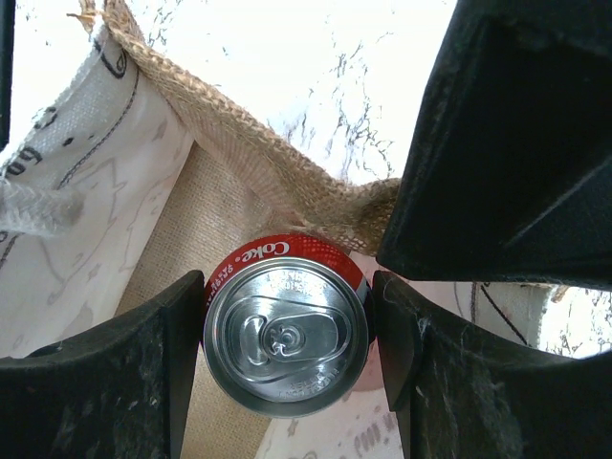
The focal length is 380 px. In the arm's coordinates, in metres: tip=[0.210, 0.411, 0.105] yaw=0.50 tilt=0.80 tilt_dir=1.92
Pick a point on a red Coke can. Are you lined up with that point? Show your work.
Red Coke can: at (285, 335)
Going straight down, the gripper lands at: (290, 277)
Offset right in the image ≈ -0.006 m
Offset up in the image ≈ -0.011 m
Image right, in the arm's axes = (cos(yaw), sin(yaw)) = (cos(0.50), sin(0.50)) = (0.878, 0.479)
Image up, in the arm's axes = (-sin(yaw), cos(yaw)) = (-0.479, 0.878)
Move = offset right · image right + offset up · image up = -0.006 · (0.878, 0.479) + (-0.011) · (-0.479, 0.878) = (0.000, -0.013) m
Target = tip + move = (0.210, 0.411) + (0.000, -0.013) = (0.210, 0.398) m
Distance to move = √(0.000² + (-0.013)²) = 0.013 m
Lined up (within 0.02 m)? 0.013 < 0.02, so yes
